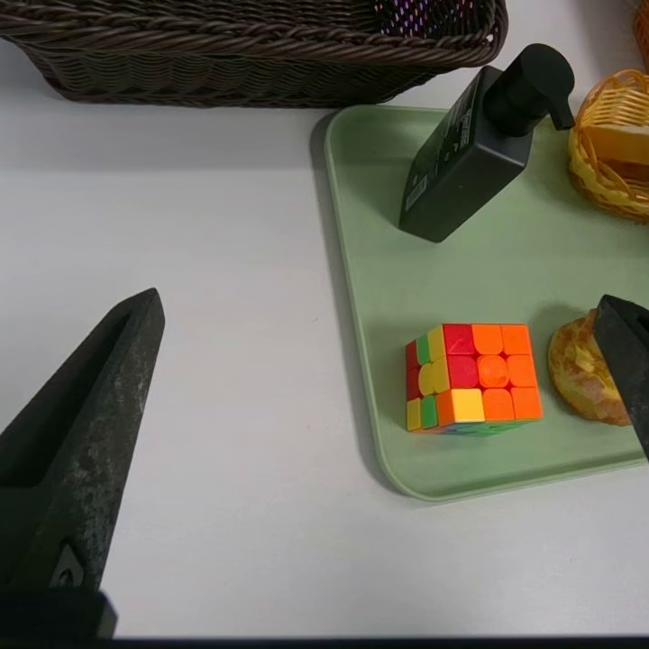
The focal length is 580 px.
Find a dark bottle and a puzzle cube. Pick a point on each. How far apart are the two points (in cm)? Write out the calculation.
Dark bottle: at (470, 159), depth ≈ 31.0 cm
Puzzle cube: at (470, 372), depth ≈ 31.4 cm
Difference in the image plane ≈ 11.4 cm
Depth difference = 31.4 − 31.0 = 0.4 cm
Straight-line distance = √(difference in the image plane² + depth difference²) = √(11.4² + 0.4²) = 11.4 cm
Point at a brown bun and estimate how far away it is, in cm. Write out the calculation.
Position in the image: (579, 372)
Edges: (567, 324), (597, 420)
Span in the image = √((597 − 567)² + (420 − 324)²) = 101 px
Real span ≈ 6.5 cm
Depth = focal length × real span ÷ span in the image = 580 × 6.5 ÷ 101 = 37.3 cm
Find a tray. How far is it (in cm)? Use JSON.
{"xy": [543, 253], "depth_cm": 42.3}
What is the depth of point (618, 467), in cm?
38.4
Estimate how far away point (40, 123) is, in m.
0.350
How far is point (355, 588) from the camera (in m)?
0.320
